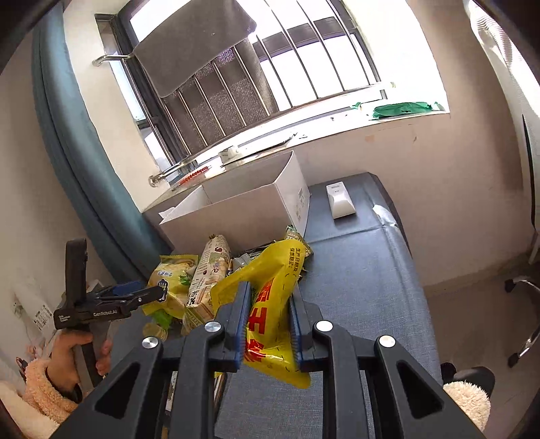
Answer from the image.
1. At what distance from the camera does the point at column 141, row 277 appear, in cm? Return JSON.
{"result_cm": 82.0}
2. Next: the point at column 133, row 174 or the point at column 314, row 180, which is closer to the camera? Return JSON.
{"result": "point at column 314, row 180"}
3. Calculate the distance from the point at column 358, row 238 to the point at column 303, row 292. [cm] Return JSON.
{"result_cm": 12.3}
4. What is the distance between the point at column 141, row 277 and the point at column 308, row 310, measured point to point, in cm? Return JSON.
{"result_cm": 95.5}
